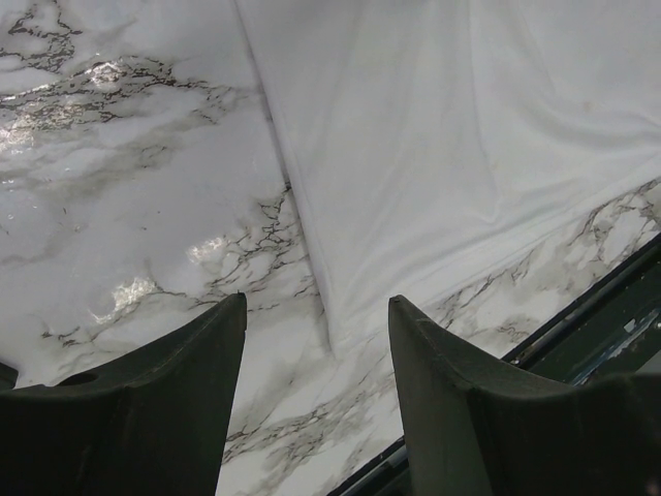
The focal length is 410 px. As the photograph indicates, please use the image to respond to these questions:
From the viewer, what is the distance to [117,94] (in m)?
0.170

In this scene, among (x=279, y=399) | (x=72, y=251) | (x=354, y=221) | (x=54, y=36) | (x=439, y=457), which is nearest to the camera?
(x=439, y=457)

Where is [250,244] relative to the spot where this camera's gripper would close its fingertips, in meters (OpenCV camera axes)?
(-0.038, -0.023, 0.067)

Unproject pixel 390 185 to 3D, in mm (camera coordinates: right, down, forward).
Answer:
(34, -40, 239)

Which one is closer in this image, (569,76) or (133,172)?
(133,172)

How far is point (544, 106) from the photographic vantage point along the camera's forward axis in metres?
0.269

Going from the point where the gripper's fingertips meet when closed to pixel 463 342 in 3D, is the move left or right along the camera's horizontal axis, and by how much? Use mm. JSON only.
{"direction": "right", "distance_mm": 38}

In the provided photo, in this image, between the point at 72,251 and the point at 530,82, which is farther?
the point at 530,82

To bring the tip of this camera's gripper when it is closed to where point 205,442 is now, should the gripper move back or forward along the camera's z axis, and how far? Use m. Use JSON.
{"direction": "back", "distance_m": 0.047}

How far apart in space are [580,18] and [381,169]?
17.0 centimetres

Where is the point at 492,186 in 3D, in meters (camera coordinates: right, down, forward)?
(0.107, -0.045, 0.272)

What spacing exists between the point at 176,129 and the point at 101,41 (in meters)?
0.043

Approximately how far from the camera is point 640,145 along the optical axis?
32.5cm

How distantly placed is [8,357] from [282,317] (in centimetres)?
13.2

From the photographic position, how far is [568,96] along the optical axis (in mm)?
274

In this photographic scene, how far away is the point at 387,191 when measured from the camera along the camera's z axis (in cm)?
23.9

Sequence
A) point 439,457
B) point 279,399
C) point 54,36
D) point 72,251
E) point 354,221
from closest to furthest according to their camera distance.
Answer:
1. point 439,457
2. point 54,36
3. point 72,251
4. point 354,221
5. point 279,399

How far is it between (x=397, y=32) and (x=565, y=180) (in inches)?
7.02

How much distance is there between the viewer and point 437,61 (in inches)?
8.88

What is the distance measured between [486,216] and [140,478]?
260 mm

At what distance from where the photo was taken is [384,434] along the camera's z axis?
310 millimetres

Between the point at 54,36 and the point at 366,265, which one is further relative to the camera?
the point at 366,265

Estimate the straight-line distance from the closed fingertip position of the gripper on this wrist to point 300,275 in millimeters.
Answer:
86

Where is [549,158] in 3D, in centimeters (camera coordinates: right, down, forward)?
(15.5, -6.7, 28.6)

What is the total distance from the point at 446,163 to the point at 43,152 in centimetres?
20.8

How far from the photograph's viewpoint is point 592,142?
0.299 metres

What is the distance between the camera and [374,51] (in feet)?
0.686
